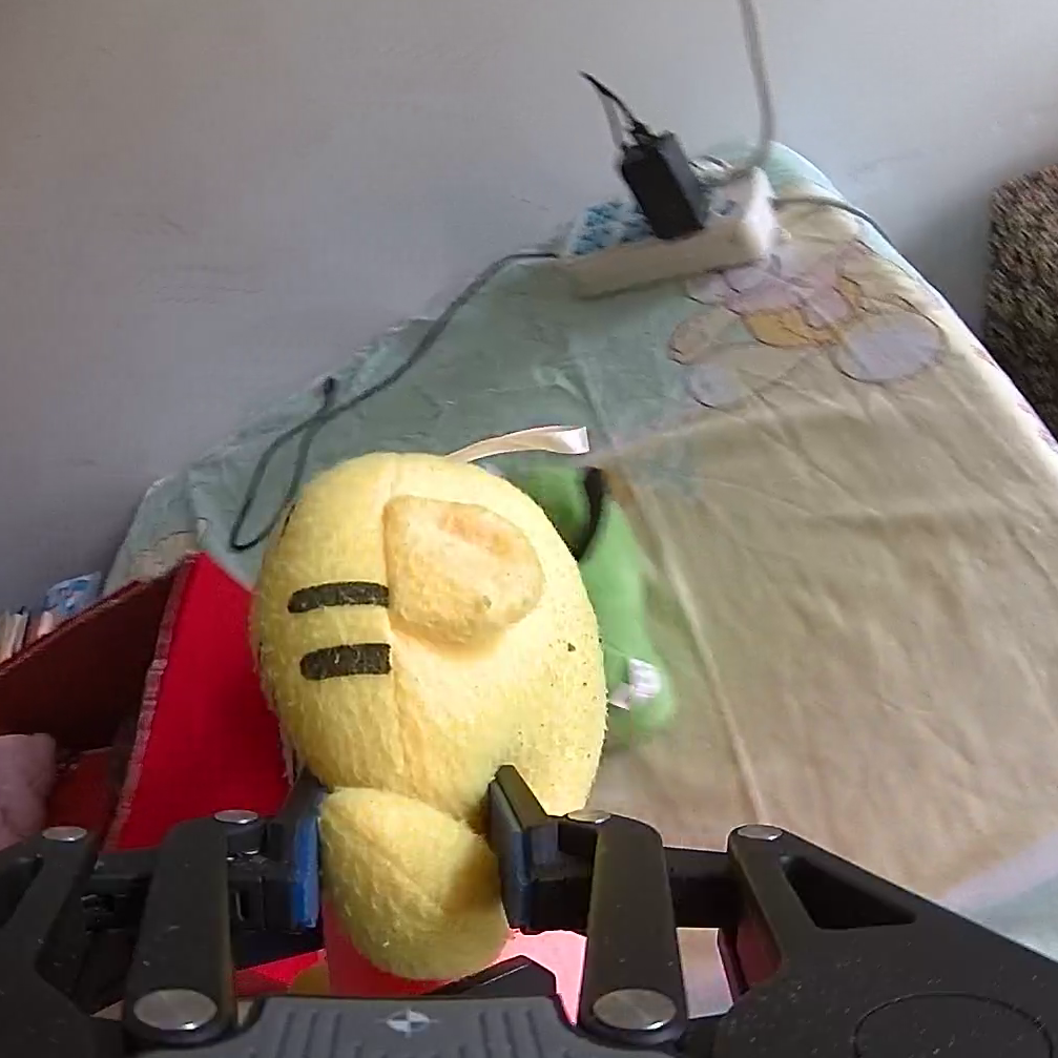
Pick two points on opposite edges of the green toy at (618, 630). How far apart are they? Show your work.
True size ≈ 12.8 cm
Opposite edges: (558, 465), (655, 732)
Apparent size = √((655 - 558)² + (732 - 465)²) = 284 px
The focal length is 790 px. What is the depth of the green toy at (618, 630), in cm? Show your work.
Depth = focal length × true size / apparent size = 790 × 12.8 / 284 = 35.6 cm
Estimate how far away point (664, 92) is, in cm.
56.5
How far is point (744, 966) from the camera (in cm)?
7.4
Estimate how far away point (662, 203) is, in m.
0.47
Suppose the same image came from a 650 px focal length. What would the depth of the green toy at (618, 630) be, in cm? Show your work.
Depth = focal length × true size / apparent size = 650 × 12.8 / 284 = 29.3 cm
